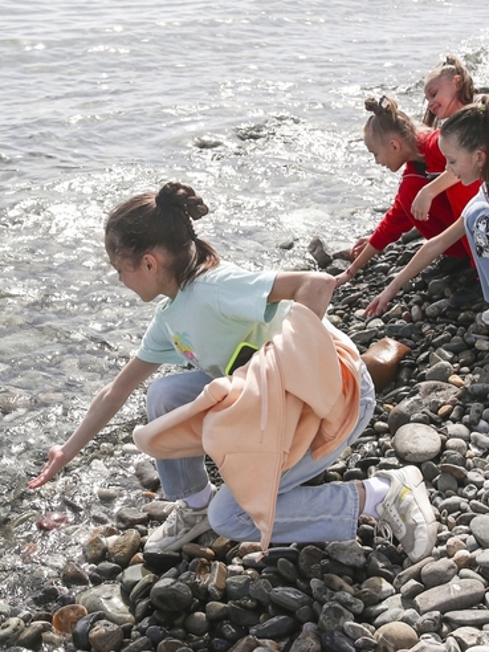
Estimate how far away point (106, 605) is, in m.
3.666
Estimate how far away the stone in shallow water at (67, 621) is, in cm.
361.7
